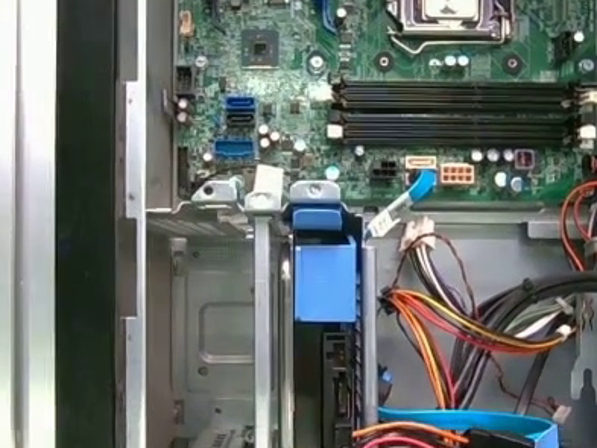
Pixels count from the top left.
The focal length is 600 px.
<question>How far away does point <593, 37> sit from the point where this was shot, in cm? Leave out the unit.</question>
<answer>35.8</answer>
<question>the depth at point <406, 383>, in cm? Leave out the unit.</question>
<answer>35.2</answer>
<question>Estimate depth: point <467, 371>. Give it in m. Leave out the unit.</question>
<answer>0.294</answer>
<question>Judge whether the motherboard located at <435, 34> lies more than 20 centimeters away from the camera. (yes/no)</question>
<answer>Yes</answer>
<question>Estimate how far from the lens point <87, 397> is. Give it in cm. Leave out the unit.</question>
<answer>18.6</answer>
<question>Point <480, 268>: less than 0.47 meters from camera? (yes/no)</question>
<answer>Yes</answer>
